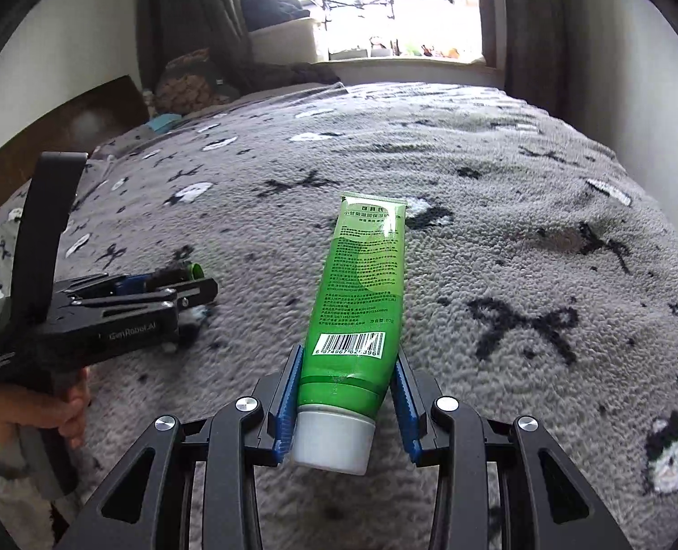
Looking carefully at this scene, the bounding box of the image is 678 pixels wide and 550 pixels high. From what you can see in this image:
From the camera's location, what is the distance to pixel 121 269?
0.26 metres

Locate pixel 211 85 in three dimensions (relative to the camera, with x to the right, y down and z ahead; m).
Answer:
(-0.732, -1.092, 1.197)

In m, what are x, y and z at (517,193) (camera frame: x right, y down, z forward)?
(0.192, -0.090, 0.247)

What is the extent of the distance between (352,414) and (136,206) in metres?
0.52

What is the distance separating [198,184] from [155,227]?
0.10 m

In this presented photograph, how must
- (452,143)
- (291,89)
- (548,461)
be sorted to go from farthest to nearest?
(291,89), (452,143), (548,461)

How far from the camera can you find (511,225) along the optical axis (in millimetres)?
203

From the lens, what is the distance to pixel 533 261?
0.18 metres

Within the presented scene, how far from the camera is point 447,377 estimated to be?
128mm

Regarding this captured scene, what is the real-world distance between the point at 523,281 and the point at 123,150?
134.4 cm

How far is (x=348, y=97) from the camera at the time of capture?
70.5 cm

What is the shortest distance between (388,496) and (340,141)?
1.411 feet

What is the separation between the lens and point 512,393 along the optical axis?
0.370ft

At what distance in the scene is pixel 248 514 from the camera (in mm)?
37

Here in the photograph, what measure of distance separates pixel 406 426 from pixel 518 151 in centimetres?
42.4

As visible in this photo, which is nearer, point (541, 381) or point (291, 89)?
point (541, 381)

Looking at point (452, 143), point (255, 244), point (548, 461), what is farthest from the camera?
point (452, 143)

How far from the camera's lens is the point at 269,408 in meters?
0.07

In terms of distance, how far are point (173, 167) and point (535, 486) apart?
68.5 centimetres

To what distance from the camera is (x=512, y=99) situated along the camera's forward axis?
0.66 metres

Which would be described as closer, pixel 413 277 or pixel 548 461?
pixel 548 461

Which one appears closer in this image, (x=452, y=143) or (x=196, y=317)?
(x=196, y=317)

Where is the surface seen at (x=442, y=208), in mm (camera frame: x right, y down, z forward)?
(94, -62, 237)
